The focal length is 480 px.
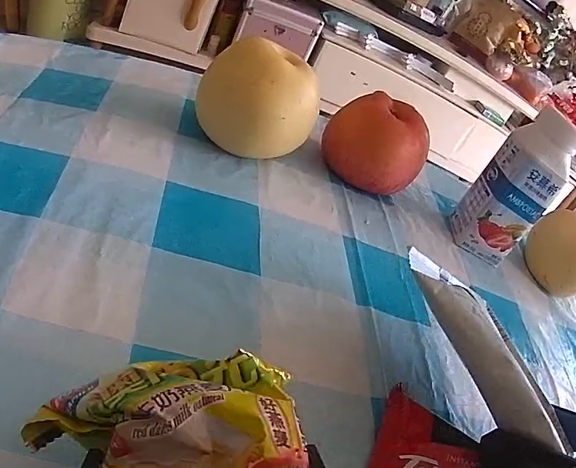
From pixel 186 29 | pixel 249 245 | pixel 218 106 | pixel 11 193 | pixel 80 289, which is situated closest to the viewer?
pixel 80 289

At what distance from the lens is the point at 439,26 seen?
1.402m

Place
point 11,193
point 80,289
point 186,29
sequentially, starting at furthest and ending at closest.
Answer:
point 186,29, point 11,193, point 80,289

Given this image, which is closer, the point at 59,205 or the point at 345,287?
the point at 59,205

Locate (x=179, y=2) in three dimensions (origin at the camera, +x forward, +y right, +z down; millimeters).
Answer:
(1205, -270, -671)

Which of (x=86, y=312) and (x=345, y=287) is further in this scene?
(x=345, y=287)

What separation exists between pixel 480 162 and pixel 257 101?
1477 millimetres

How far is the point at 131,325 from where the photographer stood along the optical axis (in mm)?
181

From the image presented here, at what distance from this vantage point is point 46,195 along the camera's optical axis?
0.214 meters

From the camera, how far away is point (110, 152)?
0.853ft

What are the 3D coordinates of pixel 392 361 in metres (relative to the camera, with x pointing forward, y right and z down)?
(0.234, 0.055, 0.063)

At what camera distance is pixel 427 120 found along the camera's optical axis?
1.460 meters

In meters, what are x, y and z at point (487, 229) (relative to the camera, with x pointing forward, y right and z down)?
(0.350, 0.157, -0.010)

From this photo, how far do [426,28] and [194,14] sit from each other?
27.57 inches

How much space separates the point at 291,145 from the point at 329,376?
0.518 feet

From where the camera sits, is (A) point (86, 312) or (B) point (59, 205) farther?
(B) point (59, 205)

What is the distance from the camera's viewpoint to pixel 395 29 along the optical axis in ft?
4.238

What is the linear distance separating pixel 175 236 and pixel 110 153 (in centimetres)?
7.3

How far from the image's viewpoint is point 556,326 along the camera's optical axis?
0.359m

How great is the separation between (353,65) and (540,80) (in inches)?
27.29

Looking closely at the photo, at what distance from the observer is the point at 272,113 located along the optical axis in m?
0.278

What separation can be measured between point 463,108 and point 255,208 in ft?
4.467

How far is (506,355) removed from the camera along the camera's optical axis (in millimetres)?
174
